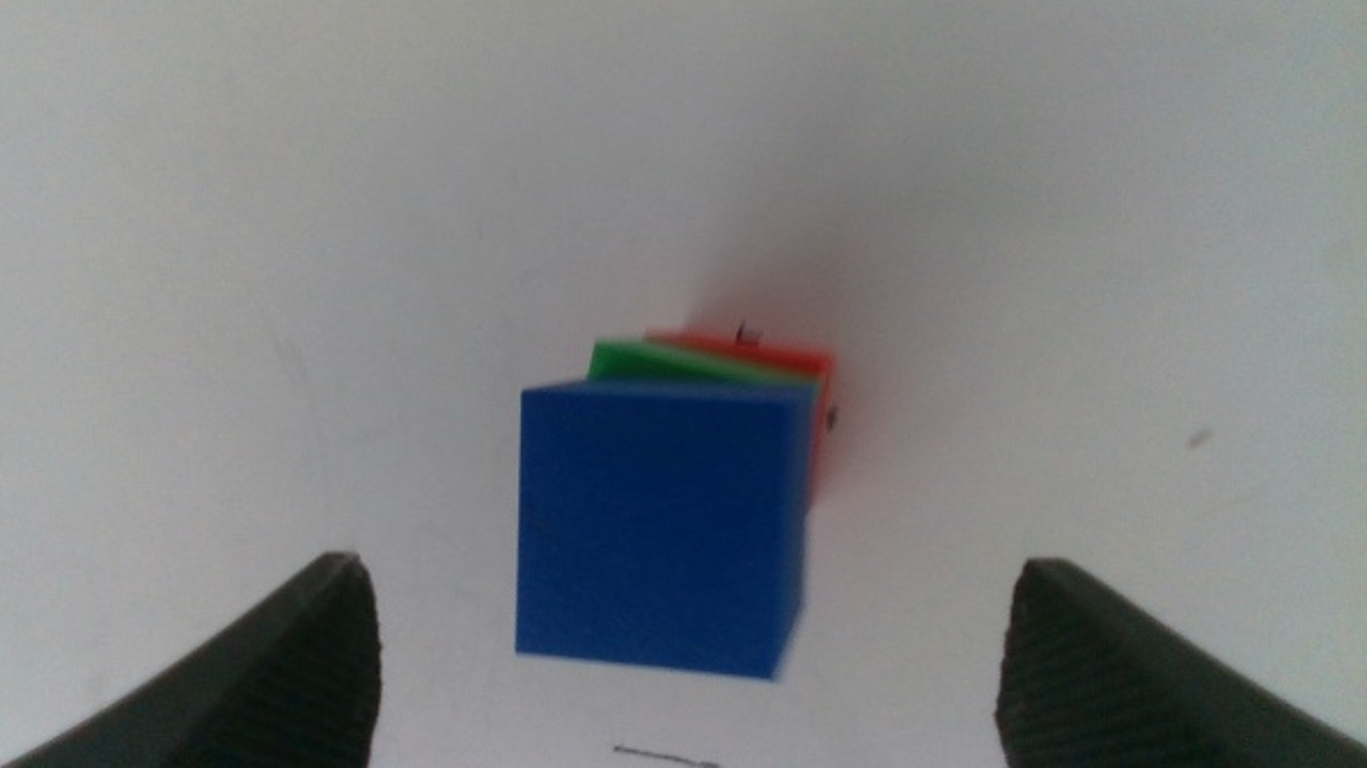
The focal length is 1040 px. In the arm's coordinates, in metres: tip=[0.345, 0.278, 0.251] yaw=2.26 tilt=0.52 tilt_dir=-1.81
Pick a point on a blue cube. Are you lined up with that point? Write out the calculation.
Blue cube: pixel (661, 560)
Spot straight below the gripper: (813, 540)
Gap right in the picture ≈ -0.026 m
Gap up in the picture ≈ -0.003 m
Picture right, in the arm's axes = (cos(yaw), sin(yaw)) = (cos(2.26), sin(2.26)) = (-0.636, 0.772)
Picture up, in the arm's axes = (-sin(yaw), cos(yaw)) = (-0.772, -0.636)
Move = gap right × picture right + gap up × picture up = -0.026 × (-0.636, 0.772) + (-0.003) × (-0.772, -0.636) = (0.019, -0.018) m
Goal = tip + move = (0.345, 0.278) + (0.019, -0.018) = (0.364, 0.260) m
Distance to move = √(0.019² + (-0.018)²) = 0.026 m
Lined up (within 0.02 m)? 0.026 ≥ 0.02, so no
